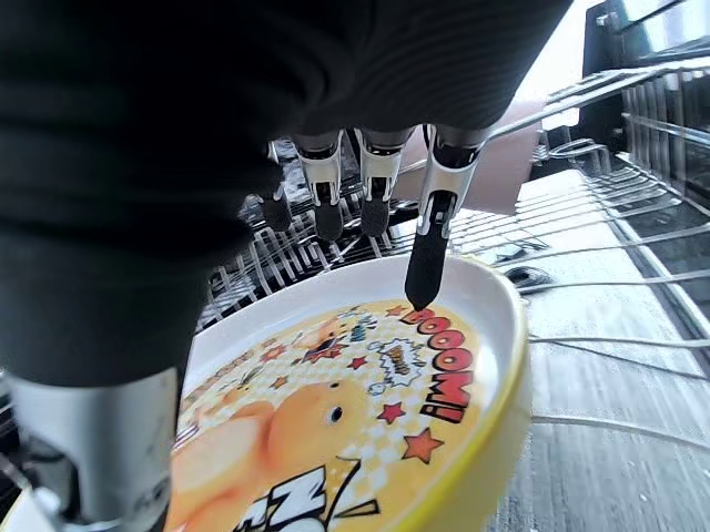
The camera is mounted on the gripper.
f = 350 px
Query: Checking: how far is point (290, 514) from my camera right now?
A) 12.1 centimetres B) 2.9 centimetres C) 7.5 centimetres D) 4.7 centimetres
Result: A)
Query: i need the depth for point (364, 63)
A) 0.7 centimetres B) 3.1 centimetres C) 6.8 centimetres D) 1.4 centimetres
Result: C)
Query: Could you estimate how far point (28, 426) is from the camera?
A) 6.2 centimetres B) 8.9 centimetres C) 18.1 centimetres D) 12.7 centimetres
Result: A)
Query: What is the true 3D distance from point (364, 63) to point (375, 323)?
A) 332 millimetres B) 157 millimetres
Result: B)
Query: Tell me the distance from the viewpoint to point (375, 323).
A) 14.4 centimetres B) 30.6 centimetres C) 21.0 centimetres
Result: C)
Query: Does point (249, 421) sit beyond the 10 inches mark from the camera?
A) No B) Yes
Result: A)
